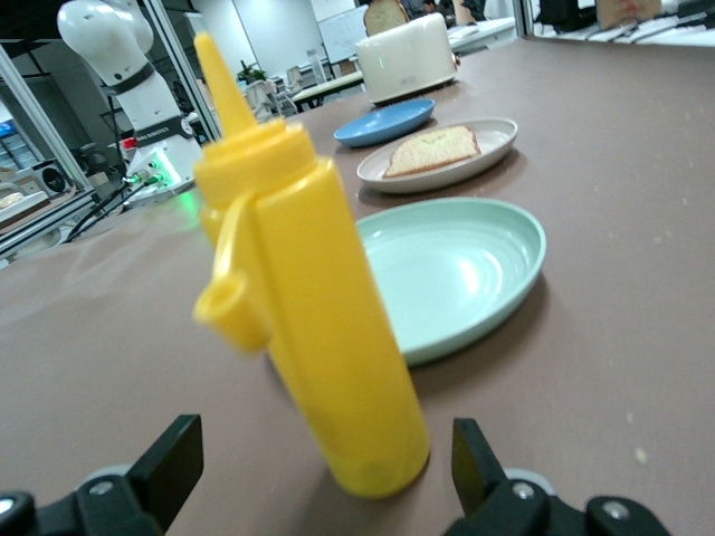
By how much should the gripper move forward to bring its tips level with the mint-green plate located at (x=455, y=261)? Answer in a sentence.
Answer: I'd say 16.3 cm.
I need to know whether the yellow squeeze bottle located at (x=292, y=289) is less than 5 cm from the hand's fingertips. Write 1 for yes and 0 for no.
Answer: 0
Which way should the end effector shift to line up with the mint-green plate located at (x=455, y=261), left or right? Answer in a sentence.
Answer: For the mint-green plate located at (x=455, y=261), it's right.
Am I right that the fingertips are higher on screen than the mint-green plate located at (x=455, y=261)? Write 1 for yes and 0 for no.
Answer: 0.
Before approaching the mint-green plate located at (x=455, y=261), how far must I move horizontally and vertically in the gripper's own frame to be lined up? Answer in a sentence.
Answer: It's 8.2 cm to the right and 4.7 cm up in the gripper's frame.
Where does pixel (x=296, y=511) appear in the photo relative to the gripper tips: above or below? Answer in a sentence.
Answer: Pixel (x=296, y=511) appears below the gripper tips in the photo.
